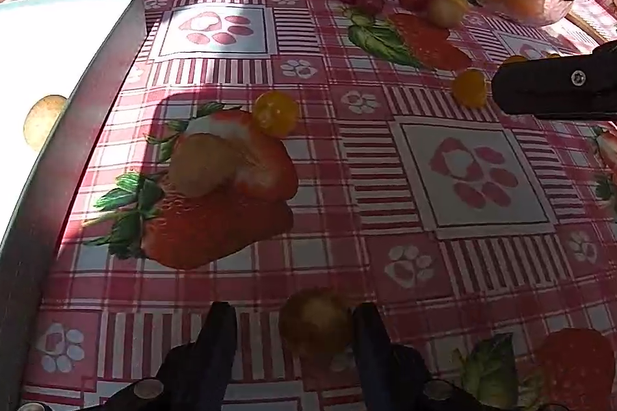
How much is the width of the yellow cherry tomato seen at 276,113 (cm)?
2 cm.
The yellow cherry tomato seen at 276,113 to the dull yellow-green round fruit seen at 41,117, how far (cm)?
10 cm.
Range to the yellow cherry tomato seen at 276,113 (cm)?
17 cm.
